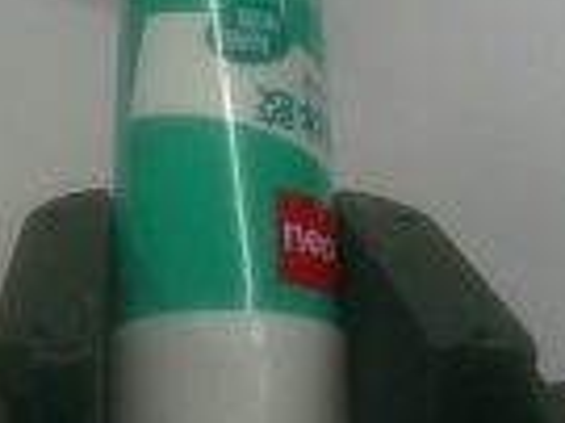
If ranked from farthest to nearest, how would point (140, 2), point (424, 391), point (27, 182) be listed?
1. point (27, 182)
2. point (140, 2)
3. point (424, 391)

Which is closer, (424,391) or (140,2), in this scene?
(424,391)

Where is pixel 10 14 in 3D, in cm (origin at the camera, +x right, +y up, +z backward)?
(-7.0, 5.1, -22.6)

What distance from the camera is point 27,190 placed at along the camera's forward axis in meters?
0.195

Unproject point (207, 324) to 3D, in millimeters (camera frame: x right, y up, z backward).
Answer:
(-7, -10, -78)

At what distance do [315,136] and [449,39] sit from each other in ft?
0.464

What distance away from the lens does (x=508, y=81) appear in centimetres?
21.5

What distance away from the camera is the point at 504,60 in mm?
219

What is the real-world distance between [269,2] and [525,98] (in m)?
0.132

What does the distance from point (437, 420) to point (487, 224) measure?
0.129 meters

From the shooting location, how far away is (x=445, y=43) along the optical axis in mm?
221

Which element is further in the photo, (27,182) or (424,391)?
(27,182)

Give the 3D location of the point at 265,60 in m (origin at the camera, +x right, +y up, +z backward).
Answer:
(-0.002, 0.015, -0.089)

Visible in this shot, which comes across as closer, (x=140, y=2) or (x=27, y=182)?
(x=140, y=2)

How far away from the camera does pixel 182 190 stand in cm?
8.4

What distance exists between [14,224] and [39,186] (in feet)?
0.036

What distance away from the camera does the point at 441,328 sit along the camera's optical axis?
0.069 metres

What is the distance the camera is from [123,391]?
3.04 inches

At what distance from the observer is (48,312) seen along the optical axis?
0.223ft

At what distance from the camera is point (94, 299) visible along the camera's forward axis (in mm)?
71

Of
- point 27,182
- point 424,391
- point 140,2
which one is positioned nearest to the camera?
point 424,391

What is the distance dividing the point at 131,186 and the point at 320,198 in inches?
0.71
